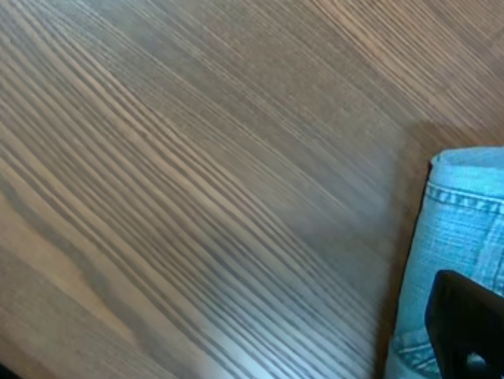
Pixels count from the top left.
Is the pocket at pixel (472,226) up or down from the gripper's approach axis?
down
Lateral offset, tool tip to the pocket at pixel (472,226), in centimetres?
17.0 centimetres right
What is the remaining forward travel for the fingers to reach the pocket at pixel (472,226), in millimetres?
168 millimetres
